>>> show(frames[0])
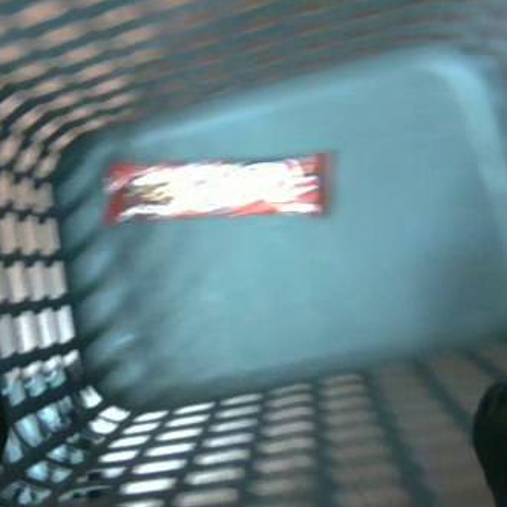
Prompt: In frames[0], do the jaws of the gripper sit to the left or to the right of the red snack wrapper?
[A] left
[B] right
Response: B

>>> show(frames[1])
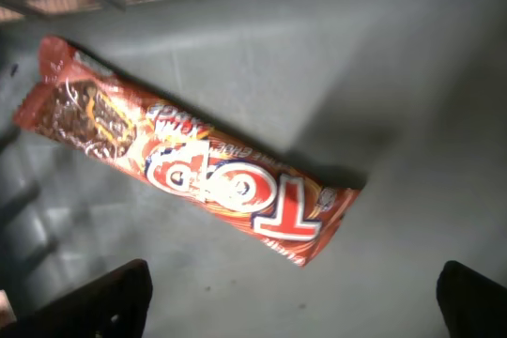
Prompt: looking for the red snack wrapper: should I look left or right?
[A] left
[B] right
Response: A

